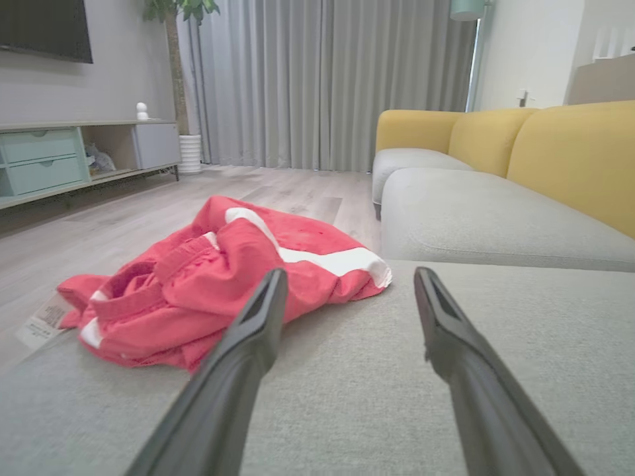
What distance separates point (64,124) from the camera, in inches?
70.6
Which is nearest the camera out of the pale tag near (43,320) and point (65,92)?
pale tag near (43,320)
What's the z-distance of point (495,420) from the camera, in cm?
6.0
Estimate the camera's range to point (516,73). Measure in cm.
214.7
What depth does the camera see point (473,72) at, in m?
3.087
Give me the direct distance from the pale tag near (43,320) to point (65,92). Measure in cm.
253.8
